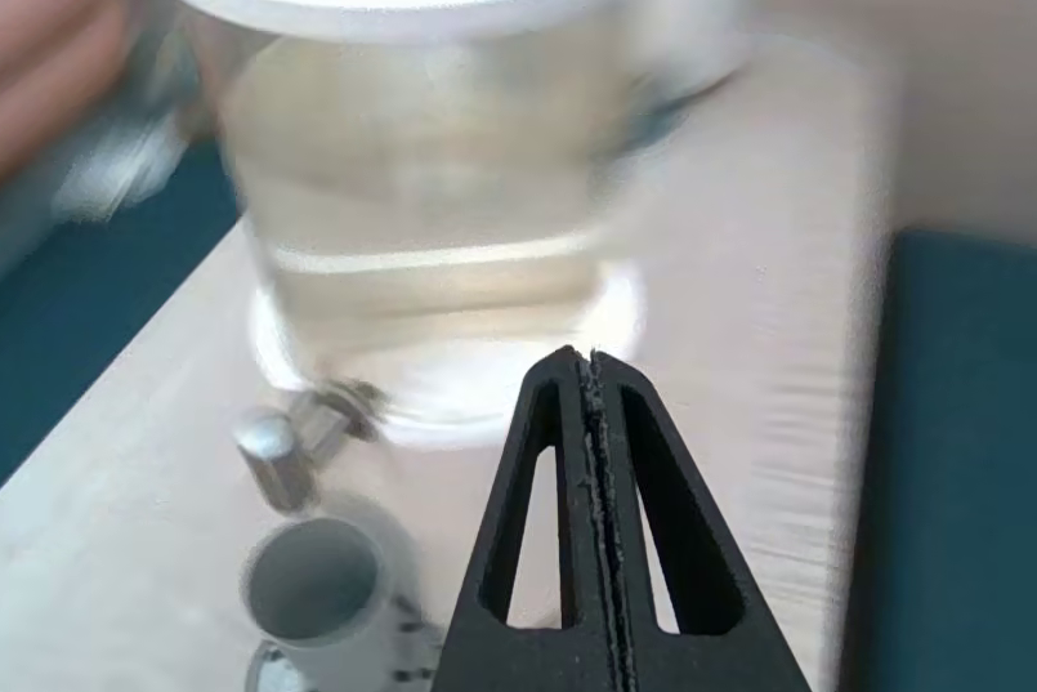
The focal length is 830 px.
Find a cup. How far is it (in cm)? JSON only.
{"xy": [317, 581], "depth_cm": 46.0}
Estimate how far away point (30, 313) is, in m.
1.291
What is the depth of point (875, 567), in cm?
95.7
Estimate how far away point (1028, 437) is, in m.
1.053
